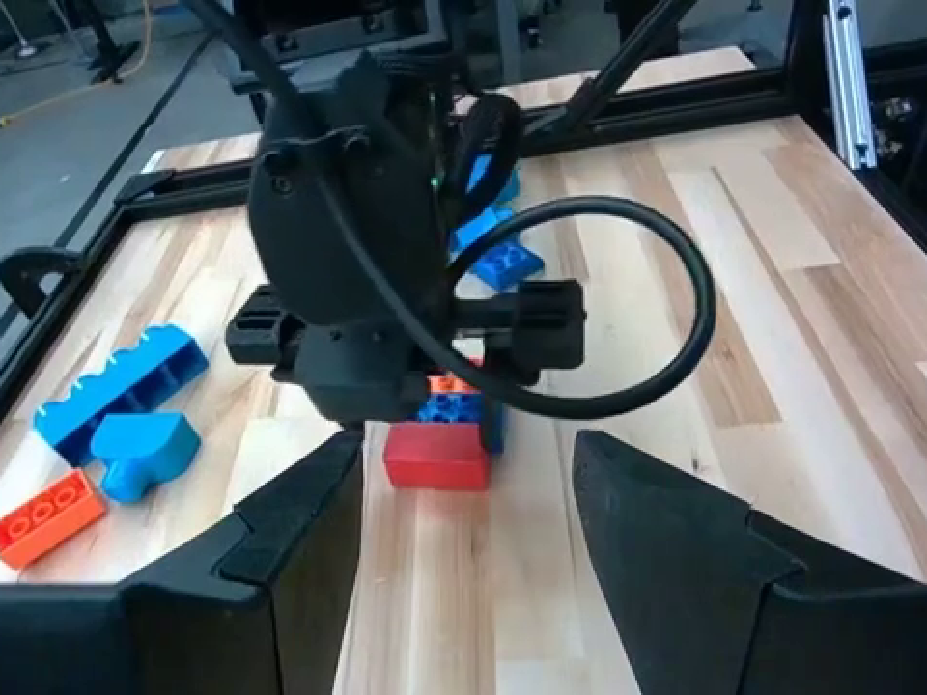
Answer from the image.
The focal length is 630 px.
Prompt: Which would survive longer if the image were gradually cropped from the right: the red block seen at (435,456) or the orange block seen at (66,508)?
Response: The orange block

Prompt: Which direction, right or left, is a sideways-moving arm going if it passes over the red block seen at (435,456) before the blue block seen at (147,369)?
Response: Left

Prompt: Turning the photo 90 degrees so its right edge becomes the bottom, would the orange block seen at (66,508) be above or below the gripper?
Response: Above

